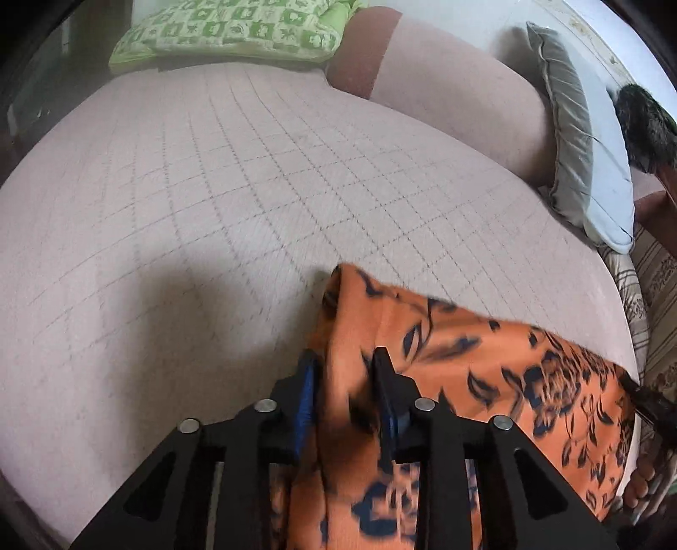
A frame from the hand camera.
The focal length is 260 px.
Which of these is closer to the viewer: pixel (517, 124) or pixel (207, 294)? pixel (207, 294)
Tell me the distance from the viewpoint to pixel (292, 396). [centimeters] 8.0
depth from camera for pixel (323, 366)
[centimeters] 10.4
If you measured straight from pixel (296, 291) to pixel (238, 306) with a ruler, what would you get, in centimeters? 3.7
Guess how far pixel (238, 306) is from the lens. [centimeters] 14.0
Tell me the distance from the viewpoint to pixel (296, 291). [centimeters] 15.6
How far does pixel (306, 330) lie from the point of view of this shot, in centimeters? 14.5
